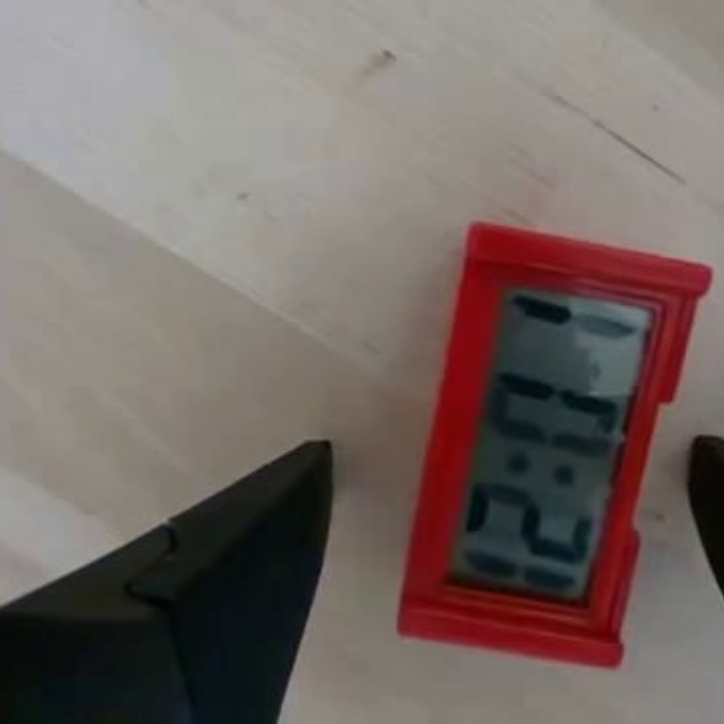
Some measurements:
(1) Which horizontal and vertical shift centers the end effector on the small red clock @ (574, 308)?
Solution: Right by 0.5 cm, up by 3.2 cm
